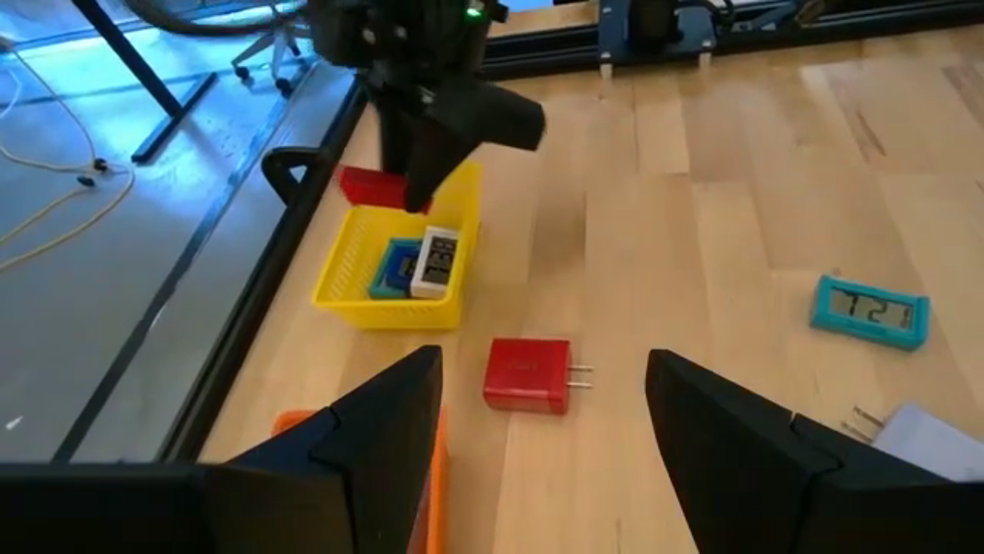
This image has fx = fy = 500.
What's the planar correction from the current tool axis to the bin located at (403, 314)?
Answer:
left: 3.2 inches / down: 3.9 inches
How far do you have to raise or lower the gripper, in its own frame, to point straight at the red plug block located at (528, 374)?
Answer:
down: 4.7 inches
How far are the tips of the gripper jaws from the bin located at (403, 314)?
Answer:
about 11.2 inches
